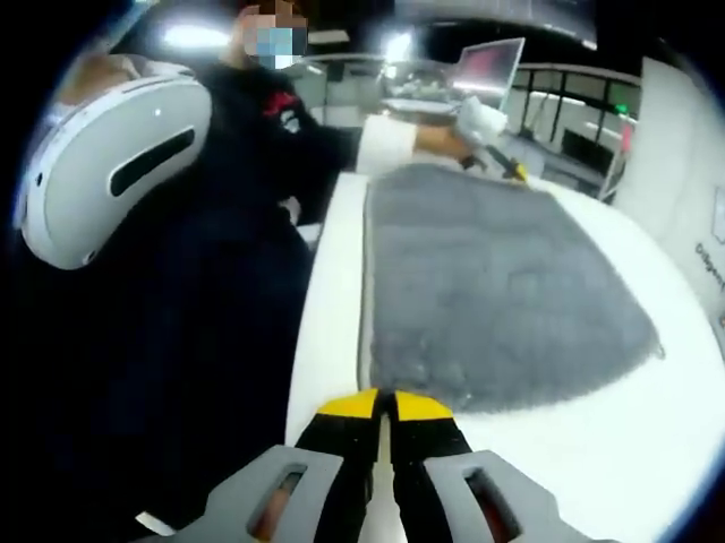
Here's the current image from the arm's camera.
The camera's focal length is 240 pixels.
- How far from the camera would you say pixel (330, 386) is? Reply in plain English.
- About 0.126 metres from the camera.
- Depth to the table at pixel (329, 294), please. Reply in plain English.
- Close to 0.178 metres.
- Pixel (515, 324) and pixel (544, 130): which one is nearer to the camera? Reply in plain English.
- Pixel (515, 324) is nearer the lens.
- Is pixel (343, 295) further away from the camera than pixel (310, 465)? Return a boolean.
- True
